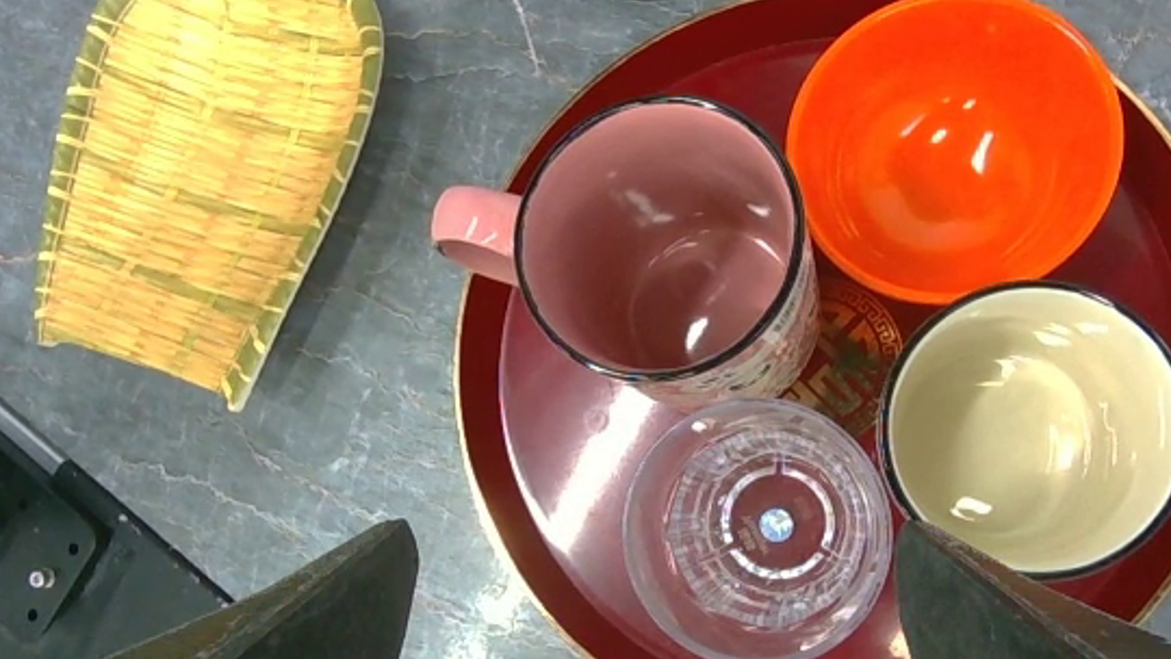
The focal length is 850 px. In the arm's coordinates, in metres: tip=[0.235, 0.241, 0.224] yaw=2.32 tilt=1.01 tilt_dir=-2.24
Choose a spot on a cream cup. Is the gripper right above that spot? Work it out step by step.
Cream cup: at (1037, 415)
Going straight down, the gripper lands at: (771, 532)
Offset right in the image ≈ 0.102 m
Offset up in the image ≈ 0.043 m
Image right, in the arm's axes = (cos(yaw), sin(yaw)) = (cos(2.32), sin(2.32)) = (-0.681, 0.732)
Image up, in the arm's axes = (-sin(yaw), cos(yaw)) = (-0.732, -0.681)
Move = offset right × image right + offset up × image up = 0.102 × (-0.681, 0.732) + 0.043 × (-0.732, -0.681) = (-0.101, 0.045) m
Goal = tip + move = (0.235, 0.241) + (-0.101, 0.045) = (0.134, 0.286) m
Length of the move = √((-0.101)² + 0.045²) = 0.111 m
Lined up (within 0.02 m)? 0.111 ≥ 0.02, so no
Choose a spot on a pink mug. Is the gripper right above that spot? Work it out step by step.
Pink mug: at (655, 248)
Going straight down, the gripper lands at: (771, 532)
Offset right in the image ≈ -0.042 m
Offset up in the image ≈ 0.112 m
Image right, in the arm's axes = (cos(yaw), sin(yaw)) = (cos(2.32), sin(2.32)) = (-0.681, 0.732)
Image up, in the arm's axes = (-sin(yaw), cos(yaw)) = (-0.732, -0.681)
Move = offset right × image right + offset up × image up = -0.042 × (-0.681, 0.732) + 0.112 × (-0.732, -0.681) = (-0.053, -0.107) m
Goal = tip + move = (0.235, 0.241) + (-0.053, -0.107) = (0.182, 0.134) m
Length of the move = √((-0.053)² + (-0.107)²) = 0.119 m
Lined up (within 0.02 m)? 0.119 ≥ 0.02, so no
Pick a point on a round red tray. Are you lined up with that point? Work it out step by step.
Round red tray: at (554, 436)
Going straight down, the gripper lands at: (771, 532)
Offset right in the image ≈ -0.094 m
Offset up in the image ≈ 0.041 m
Image right, in the arm's axes = (cos(yaw), sin(yaw)) = (cos(2.32), sin(2.32)) = (-0.681, 0.732)
Image up, in the arm's axes = (-sin(yaw), cos(yaw)) = (-0.732, -0.681)
Move = offset right × image right + offset up × image up = -0.094 × (-0.681, 0.732) + 0.041 × (-0.732, -0.681) = (0.034, -0.097) m
Goal = tip + move = (0.235, 0.241) + (0.034, -0.097) = (0.269, 0.144) m
Length of the move = √(0.034² + (-0.097)²) = 0.103 m
Lined up (within 0.02 m)? 0.103 ≥ 0.02, so no
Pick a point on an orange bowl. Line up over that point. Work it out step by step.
Orange bowl: at (955, 128)
Going straight down, the gripper lands at: (771, 532)
Offset right in the image ≈ 0.074 m
Offset up in the image ≈ 0.148 m
Image right, in the arm's axes = (cos(yaw), sin(yaw)) = (cos(2.32), sin(2.32)) = (-0.681, 0.732)
Image up, in the arm's axes = (-sin(yaw), cos(yaw)) = (-0.732, -0.681)
Move = offset right × image right + offset up × image up = 0.074 × (-0.681, 0.732) + 0.148 × (-0.732, -0.681) = (-0.159, -0.047) m
Goal = tip + move = (0.235, 0.241) + (-0.159, -0.047) = (0.076, 0.194) m
Length of the move = √((-0.159)² + (-0.047)²) = 0.166 m
Lined up already (within 0.02 m)? 0.166 ≥ 0.02, so no
